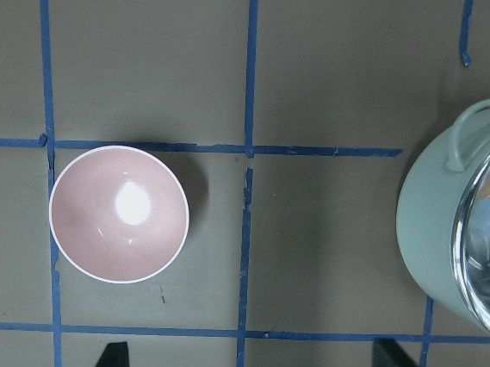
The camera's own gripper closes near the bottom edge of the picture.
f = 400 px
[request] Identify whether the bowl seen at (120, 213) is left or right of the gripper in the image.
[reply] left
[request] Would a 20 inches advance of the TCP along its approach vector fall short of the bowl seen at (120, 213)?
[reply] No.
